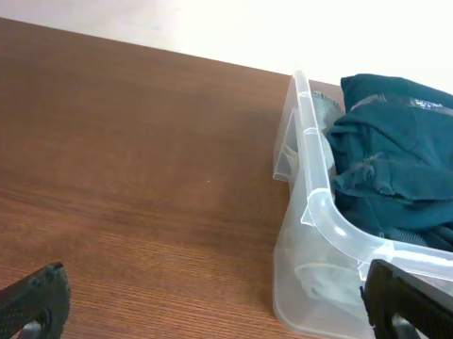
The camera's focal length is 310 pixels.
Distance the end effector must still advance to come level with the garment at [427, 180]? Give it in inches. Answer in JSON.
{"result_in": 4.3}
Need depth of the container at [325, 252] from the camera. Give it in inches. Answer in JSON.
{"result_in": 6.1}
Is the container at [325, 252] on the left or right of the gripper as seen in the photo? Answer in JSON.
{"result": "right"}
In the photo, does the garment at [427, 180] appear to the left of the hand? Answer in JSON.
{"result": false}
